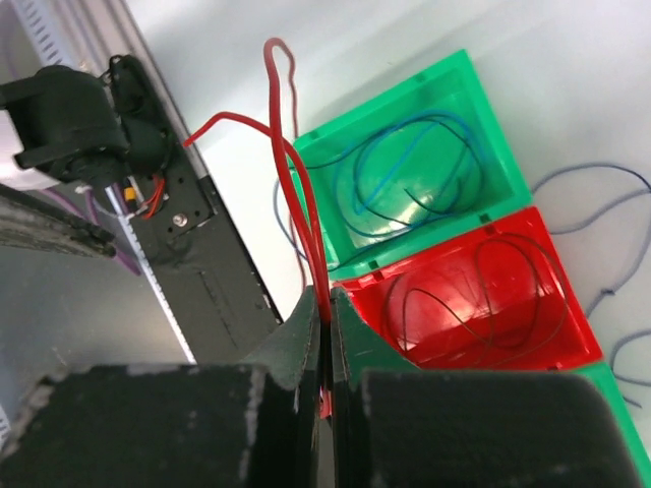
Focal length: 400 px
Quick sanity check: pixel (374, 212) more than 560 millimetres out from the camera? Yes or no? No
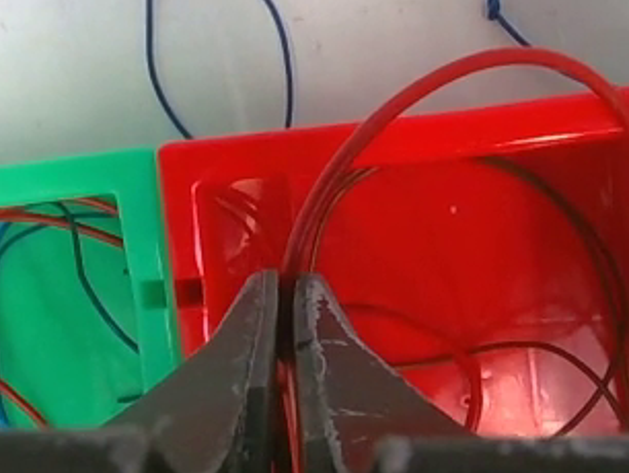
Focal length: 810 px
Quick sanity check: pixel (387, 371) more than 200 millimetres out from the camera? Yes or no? No
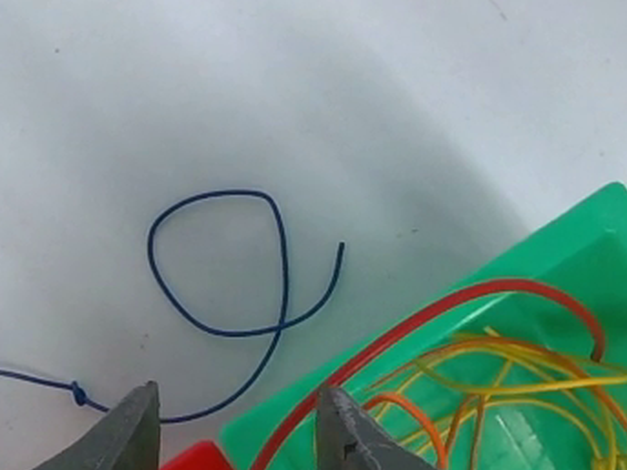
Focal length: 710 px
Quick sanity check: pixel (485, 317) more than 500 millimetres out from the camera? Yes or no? No
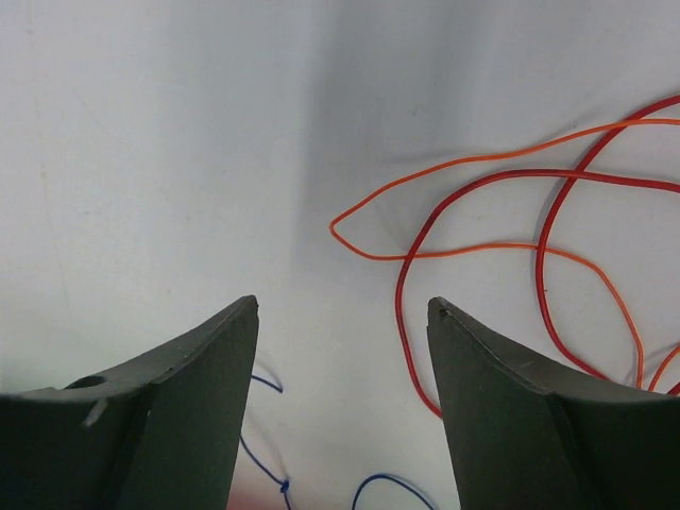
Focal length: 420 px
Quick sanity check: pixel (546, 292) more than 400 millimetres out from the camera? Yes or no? No
